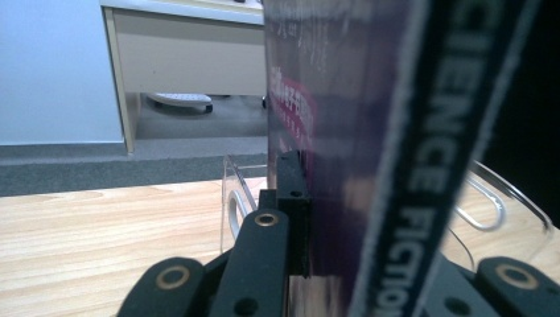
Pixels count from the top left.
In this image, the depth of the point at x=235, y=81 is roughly 140 cm.
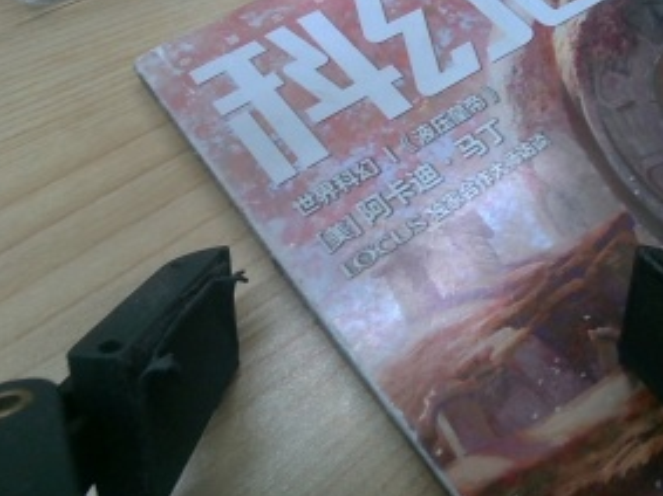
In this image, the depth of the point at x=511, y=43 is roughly 13 cm.
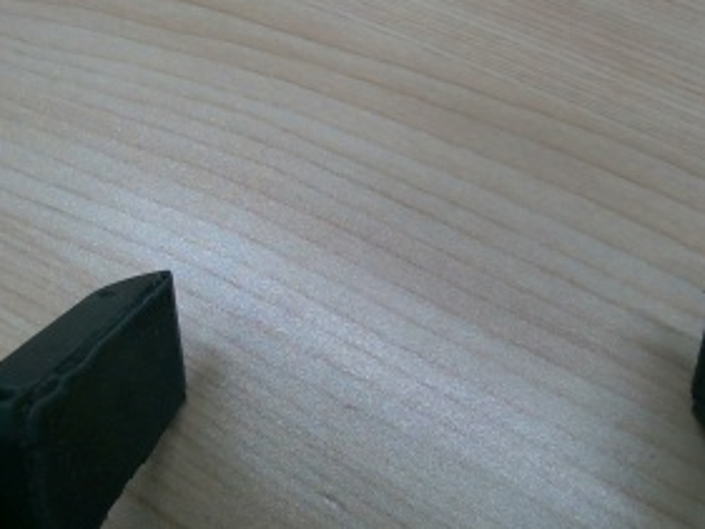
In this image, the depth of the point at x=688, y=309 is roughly 10 cm.
